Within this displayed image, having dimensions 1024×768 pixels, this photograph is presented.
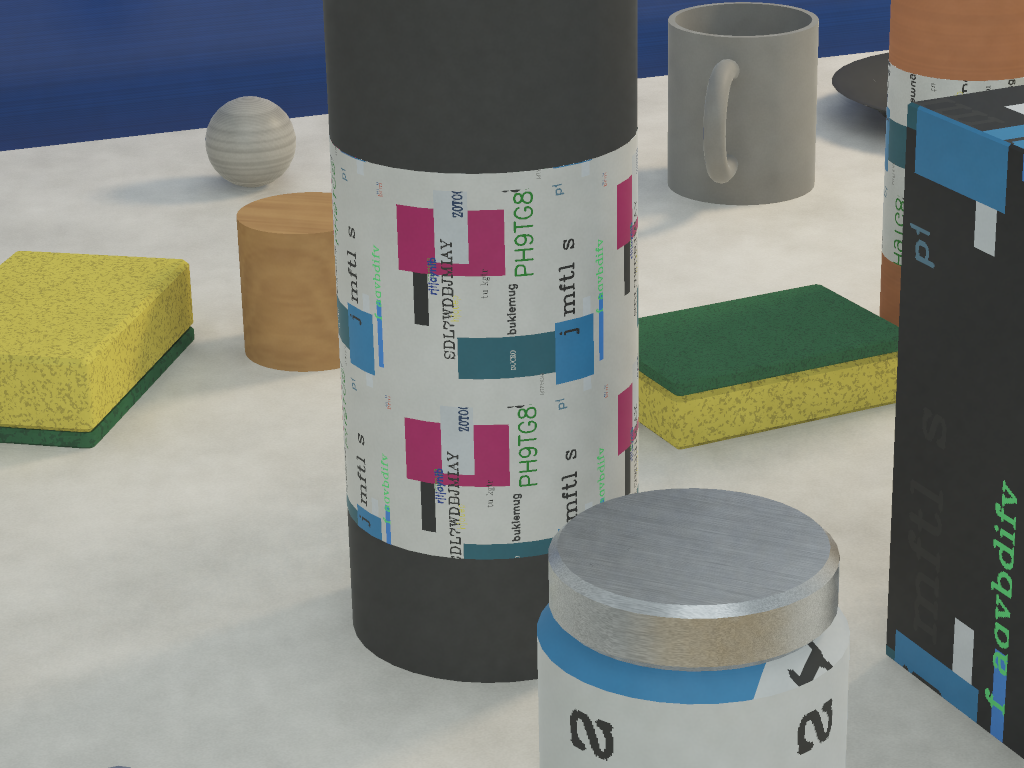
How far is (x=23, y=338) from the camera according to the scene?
91.1cm

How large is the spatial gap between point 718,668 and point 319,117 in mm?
832

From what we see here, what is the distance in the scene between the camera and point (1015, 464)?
66.5 centimetres

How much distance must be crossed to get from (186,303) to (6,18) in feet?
1.246

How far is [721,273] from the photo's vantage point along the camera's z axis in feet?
3.496

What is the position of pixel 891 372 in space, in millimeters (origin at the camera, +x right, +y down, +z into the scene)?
(139, -4, 919)

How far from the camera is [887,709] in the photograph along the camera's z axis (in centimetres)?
71.5

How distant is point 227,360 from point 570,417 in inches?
11.84

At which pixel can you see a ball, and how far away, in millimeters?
(250,141), 1167 millimeters

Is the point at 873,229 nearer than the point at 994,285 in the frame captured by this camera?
No

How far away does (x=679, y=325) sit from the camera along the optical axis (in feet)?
3.055

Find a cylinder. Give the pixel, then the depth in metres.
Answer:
(289,282), 0.956 metres

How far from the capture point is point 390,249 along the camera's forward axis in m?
0.693

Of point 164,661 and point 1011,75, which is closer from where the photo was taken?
point 164,661

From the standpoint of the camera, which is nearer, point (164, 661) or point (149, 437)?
point (164, 661)

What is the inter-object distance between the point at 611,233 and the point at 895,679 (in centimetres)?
15.6

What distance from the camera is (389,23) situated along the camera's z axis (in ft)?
2.193

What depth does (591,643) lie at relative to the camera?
0.517 m

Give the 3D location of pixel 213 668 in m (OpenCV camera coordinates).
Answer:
(-0.089, 0.084, 0.746)
